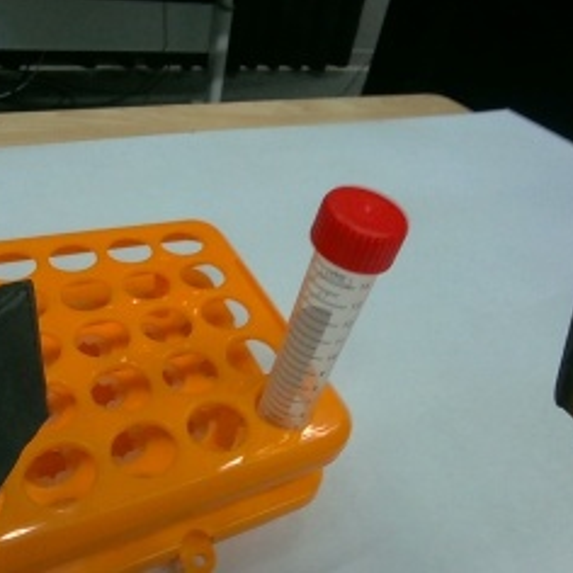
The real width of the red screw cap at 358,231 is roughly 1.8 cm.
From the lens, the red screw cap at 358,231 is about 11.5 cm away.
